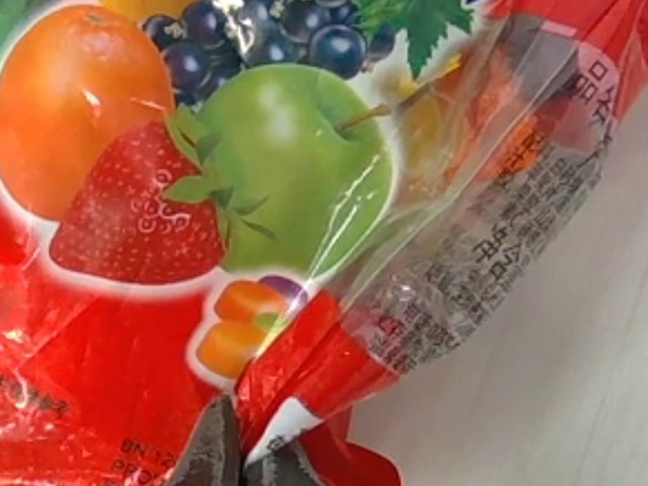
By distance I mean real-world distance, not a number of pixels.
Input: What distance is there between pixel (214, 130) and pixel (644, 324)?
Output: It's about 9.1 centimetres.
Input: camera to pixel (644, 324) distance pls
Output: 16.9 centimetres or so.
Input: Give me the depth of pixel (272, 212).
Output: Its depth is about 13.0 centimetres.
